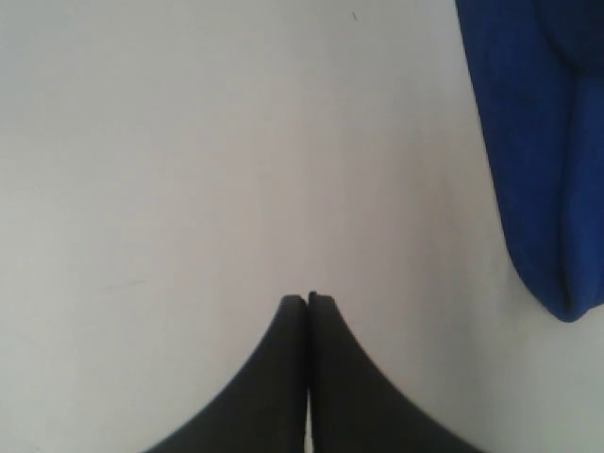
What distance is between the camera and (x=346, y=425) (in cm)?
6.5

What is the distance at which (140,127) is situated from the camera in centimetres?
28.7

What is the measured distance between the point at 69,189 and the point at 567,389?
35.1 centimetres

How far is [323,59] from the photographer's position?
1.057ft

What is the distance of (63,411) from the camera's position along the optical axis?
0.255 meters

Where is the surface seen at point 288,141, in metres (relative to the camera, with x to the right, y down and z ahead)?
(-0.008, -0.043, 0.307)

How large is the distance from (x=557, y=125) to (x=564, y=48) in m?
0.058

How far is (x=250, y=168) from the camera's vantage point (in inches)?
11.76

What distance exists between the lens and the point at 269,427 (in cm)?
6.4

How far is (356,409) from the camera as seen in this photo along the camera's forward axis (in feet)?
0.228

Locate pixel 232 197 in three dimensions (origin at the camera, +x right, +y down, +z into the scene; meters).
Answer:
(-0.043, -0.005, 0.293)

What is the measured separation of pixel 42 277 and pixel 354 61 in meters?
0.239

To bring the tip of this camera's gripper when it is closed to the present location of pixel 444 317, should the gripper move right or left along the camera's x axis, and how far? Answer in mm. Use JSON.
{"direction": "right", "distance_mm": 94}

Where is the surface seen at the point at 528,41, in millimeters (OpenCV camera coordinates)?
(166, -120, 341)

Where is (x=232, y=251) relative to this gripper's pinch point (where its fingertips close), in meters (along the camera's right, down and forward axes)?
(-0.044, -0.003, 0.168)

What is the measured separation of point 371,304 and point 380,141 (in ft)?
0.365

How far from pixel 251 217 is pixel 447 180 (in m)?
0.142

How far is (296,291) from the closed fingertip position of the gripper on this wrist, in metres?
0.175

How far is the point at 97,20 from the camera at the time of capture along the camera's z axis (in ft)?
0.956

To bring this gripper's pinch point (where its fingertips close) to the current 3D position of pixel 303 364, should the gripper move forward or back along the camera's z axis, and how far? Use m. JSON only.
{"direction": "back", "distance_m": 0.030}

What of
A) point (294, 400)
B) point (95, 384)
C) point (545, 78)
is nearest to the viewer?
point (294, 400)

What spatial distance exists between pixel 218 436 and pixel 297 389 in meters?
0.019

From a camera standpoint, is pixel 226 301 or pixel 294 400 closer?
pixel 294 400

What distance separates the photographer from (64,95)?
28.0 centimetres

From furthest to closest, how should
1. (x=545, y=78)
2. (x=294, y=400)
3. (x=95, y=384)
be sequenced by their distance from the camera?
(x=545, y=78) → (x=95, y=384) → (x=294, y=400)

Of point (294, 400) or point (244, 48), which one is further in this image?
point (244, 48)
